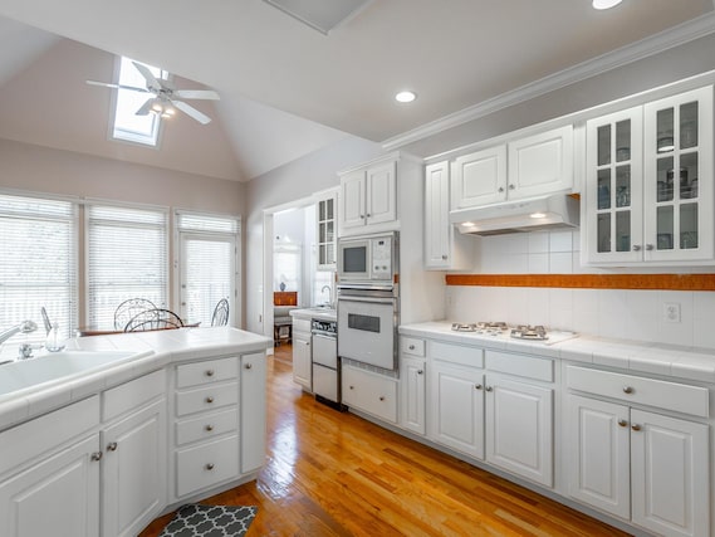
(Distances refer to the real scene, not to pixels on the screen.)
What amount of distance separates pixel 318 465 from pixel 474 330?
1461 millimetres

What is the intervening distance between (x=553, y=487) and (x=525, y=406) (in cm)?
45

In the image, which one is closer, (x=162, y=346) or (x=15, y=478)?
(x=15, y=478)

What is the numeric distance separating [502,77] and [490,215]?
0.99 metres

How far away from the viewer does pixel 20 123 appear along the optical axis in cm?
453

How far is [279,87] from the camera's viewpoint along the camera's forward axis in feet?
9.17

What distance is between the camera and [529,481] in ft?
7.60

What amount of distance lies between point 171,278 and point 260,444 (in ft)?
13.6

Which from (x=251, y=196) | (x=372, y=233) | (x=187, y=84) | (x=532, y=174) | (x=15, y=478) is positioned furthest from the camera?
(x=251, y=196)

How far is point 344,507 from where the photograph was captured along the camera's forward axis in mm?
2192

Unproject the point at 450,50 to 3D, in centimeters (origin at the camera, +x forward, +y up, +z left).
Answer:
(236, 135, -58)

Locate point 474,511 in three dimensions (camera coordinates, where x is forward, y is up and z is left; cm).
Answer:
(215, -137, -66)

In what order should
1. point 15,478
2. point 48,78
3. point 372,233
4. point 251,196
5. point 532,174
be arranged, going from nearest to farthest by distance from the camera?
1. point 15,478
2. point 532,174
3. point 372,233
4. point 48,78
5. point 251,196

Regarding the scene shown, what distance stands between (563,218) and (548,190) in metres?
0.21

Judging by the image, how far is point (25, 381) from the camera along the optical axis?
1.83 m

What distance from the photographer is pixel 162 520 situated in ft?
6.83

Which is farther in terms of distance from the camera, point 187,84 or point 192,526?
point 187,84

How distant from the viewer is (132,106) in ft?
17.2

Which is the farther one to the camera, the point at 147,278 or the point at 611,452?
the point at 147,278

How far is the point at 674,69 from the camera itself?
2197mm

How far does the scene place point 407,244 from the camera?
3188 millimetres

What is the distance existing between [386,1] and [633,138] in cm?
153

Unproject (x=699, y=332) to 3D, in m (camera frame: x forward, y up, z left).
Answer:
(2.14, -0.36, -1.93)
